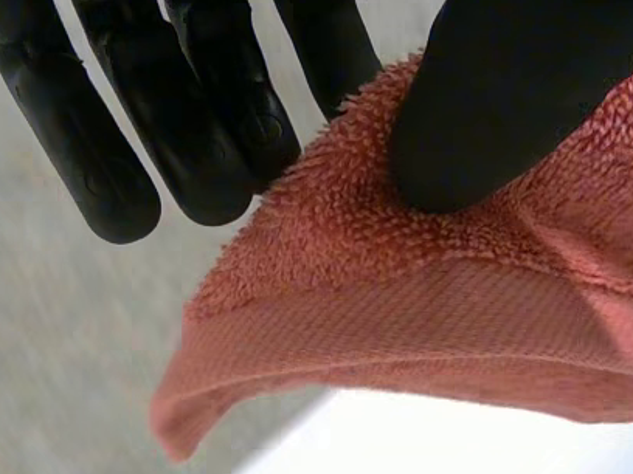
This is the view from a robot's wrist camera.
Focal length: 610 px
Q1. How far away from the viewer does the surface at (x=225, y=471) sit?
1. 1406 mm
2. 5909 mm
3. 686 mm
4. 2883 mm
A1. 3

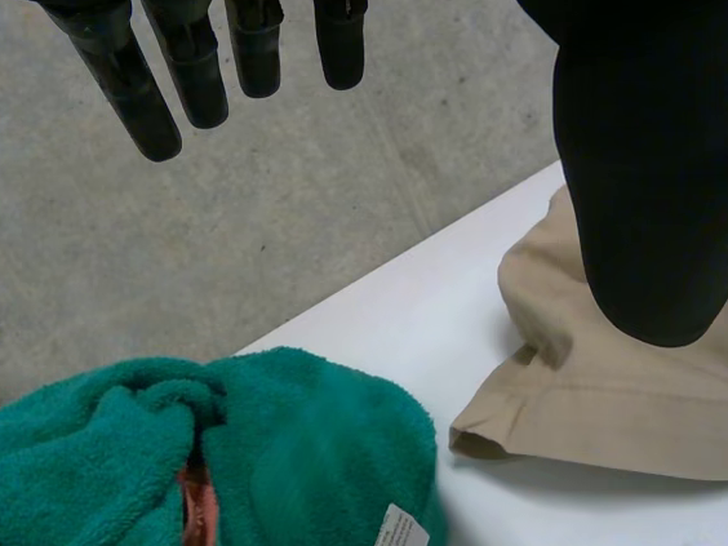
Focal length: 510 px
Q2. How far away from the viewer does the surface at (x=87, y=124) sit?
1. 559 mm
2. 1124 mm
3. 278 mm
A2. 1

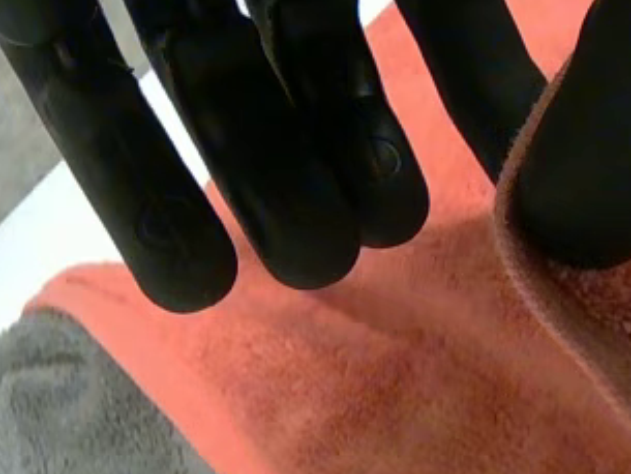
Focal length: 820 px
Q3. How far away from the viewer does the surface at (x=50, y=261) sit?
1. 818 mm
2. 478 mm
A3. 2

